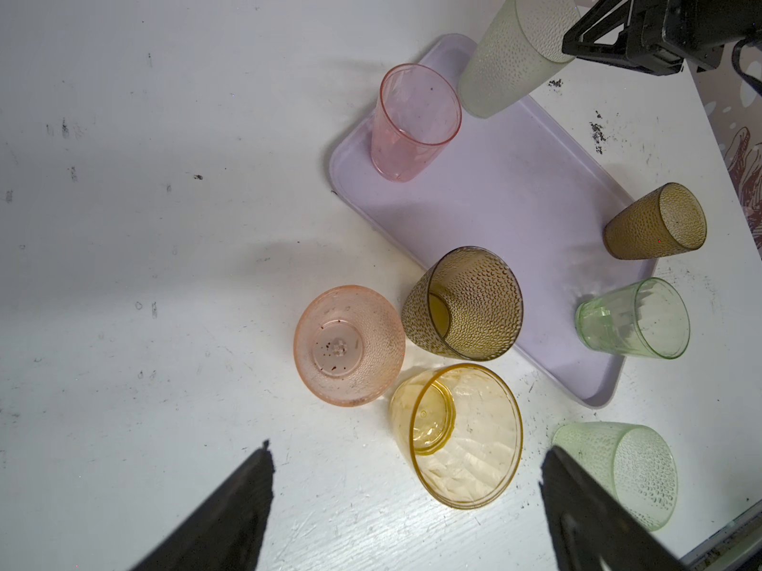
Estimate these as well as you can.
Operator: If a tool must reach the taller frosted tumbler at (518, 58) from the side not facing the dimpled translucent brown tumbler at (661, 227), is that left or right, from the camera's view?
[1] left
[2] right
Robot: 1
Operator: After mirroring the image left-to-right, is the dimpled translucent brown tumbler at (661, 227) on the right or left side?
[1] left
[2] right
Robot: 1
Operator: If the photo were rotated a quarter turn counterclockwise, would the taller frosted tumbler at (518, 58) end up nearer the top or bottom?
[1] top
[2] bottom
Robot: 1
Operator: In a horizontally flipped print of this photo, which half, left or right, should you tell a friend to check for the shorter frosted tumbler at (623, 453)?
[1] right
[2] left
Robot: 2
